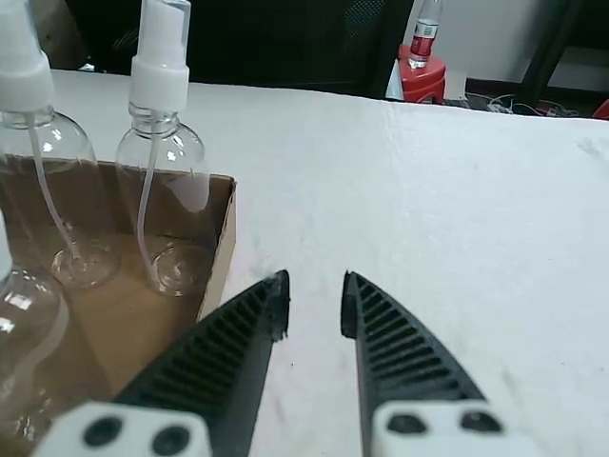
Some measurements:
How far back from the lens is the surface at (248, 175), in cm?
The surface at (248, 175) sits about 41.5 centimetres away.

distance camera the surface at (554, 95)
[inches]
Roughly 75.8 inches from the viewpoint.

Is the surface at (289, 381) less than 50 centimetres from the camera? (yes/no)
Yes.

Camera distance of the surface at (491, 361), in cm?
Estimated at 28.7 centimetres.

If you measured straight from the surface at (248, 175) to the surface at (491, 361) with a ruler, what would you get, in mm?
My estimate is 262 millimetres.

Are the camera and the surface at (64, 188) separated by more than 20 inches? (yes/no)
No.

